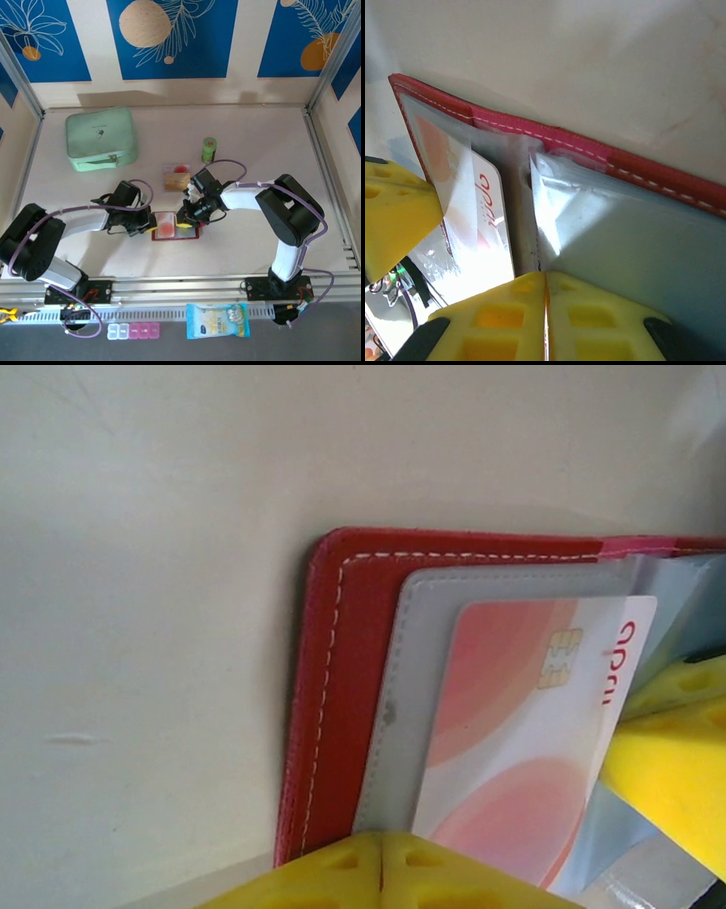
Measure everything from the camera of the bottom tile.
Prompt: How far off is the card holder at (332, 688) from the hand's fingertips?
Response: About 3.8 cm straight-line.

